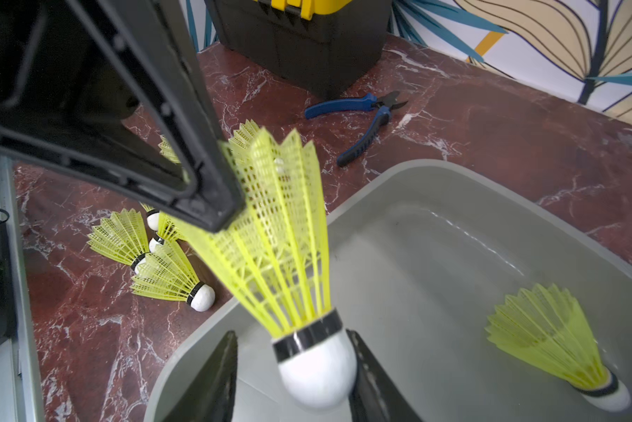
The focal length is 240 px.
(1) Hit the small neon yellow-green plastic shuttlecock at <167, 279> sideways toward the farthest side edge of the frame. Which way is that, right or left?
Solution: right
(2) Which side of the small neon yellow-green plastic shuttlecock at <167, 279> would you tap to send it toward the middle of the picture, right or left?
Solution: left
